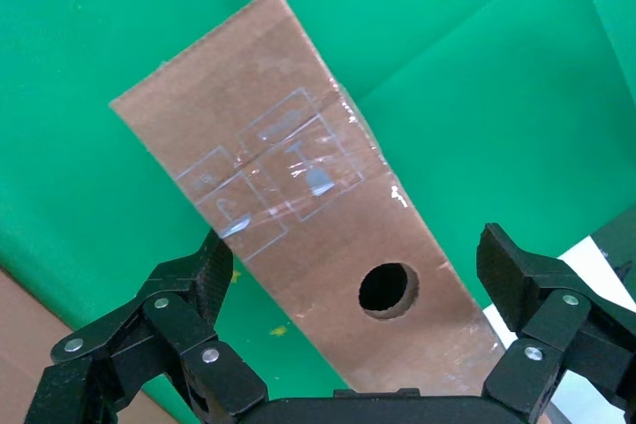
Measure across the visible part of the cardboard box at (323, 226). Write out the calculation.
Actual size ≈ 5.9 cm
Opposite edges: (255, 276), (395, 176)
Apparent size = √((395 − 255)² + (276 − 176)²) = 172 px
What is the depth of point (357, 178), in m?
0.125
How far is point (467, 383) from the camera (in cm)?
15.9
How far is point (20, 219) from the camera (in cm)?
22.0
